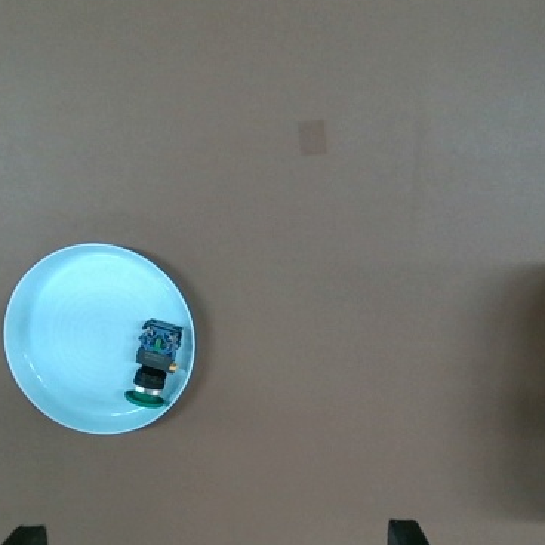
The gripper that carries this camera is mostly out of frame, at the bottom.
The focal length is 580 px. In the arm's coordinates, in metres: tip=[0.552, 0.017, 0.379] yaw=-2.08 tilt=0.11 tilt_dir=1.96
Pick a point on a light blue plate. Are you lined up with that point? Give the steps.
Light blue plate: pixel (80, 305)
Spot straight below the gripper: (275, 310)
Gap right in the image ≈ -0.189 m
Gap up in the image ≈ 0.006 m
Image right, in the arm's axes = (cos(yaw), sin(yaw)) = (cos(-2.08), sin(-2.08)) = (-0.487, -0.873)
Image up, in the arm's axes = (-sin(yaw), cos(yaw)) = (0.873, -0.487)
Move = gap right · image right + gap up · image up = -0.189 · (-0.487, -0.873) + 0.006 · (0.873, -0.487) = (0.097, 0.162) m
Goal = tip + move = (0.552, 0.017) + (0.097, 0.162) = (0.649, 0.179) m
Length of the move = √(0.097² + 0.162²) = 0.189 m
Lined up (within 0.02 m)? 0.189 ≥ 0.02, so no
